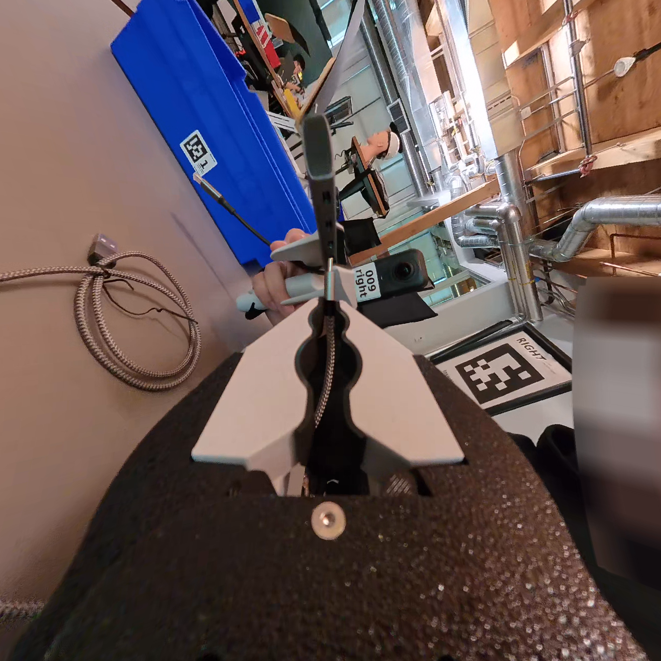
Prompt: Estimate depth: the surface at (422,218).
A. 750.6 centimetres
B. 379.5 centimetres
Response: B.

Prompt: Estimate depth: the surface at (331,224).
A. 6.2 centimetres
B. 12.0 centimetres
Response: B.

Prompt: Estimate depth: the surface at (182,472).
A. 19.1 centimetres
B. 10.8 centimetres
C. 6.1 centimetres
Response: C.

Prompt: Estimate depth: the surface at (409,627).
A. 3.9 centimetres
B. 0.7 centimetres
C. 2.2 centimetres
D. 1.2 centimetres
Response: A.

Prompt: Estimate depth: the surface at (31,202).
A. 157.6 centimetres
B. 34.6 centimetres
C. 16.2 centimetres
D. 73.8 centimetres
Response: C.

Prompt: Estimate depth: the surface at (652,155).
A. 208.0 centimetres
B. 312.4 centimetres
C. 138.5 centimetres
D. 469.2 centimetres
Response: A.

